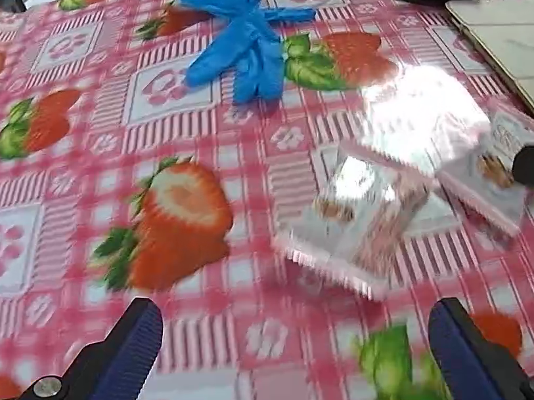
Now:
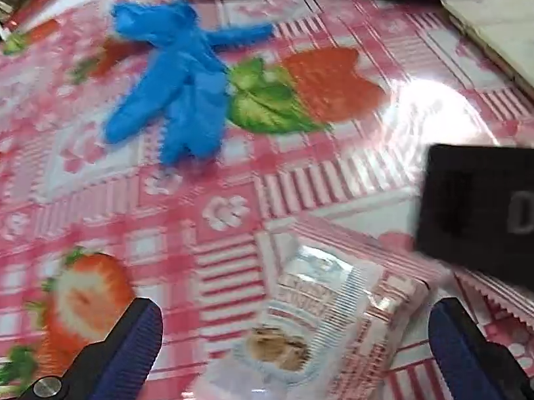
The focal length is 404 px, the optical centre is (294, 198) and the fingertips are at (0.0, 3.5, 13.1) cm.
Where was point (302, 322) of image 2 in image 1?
[348, 197]
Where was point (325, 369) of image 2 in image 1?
[362, 227]
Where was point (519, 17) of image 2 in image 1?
[507, 22]
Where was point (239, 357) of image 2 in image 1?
[308, 217]
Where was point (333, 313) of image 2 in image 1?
[367, 195]
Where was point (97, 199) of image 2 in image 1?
[180, 125]
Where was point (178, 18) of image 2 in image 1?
out of view
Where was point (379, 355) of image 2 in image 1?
[395, 222]
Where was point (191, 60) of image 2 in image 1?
[254, 30]
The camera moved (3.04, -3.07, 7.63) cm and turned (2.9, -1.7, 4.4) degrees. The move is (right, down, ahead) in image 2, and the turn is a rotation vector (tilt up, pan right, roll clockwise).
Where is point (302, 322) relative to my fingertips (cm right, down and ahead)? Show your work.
Match in image 1: (348, 197)
Lens distortion: small
Without the rotation = (348, 197) rotated by (-2.9, 1.7, -4.4) degrees = (361, 213)
Parallax in y = 213 - 322 = -109 px
Pixels from centre = 213 - 198 = 15 px
Depth = (focal length * move down - pixels from centre * move ahead) / parallax = (404 * (-3.07) - 15 * 7.63) / (-109) = (-1240.28 - 114.45) / (-109) = -1354.73 / (-109) = 12.4 cm
Right of the camera = (x - centre x) * depth / focal length = (302 - 294) * 12.4 / 404 = 0.2 cm
Down from the camera = (y - centre y) * depth / focal length = (322 - 198) * 12.4 / 404 = 3.8 cm
From the fingertips = (right, down, depth) - fingertips = (0.2, 3.8, 12.4) - (0.0, 3.5, 13.1) = (0.2, 0.3, -0.7) cm
Between the fingers? yes
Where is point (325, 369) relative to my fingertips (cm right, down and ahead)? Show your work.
Match in image 1: (362, 227)
Lens distortion: too large to triangulate
Depth: about 11.2 cm
Right of the camera: about 0.9 cm
Down from the camera: about 5.1 cm
From the fingertips = (right, down, depth) - fingertips = (0.9, 5.1, 11.2) - (0.0, 3.5, 13.1) = (0.9, 1.6, -1.9) cm
Between the fingers? maybe
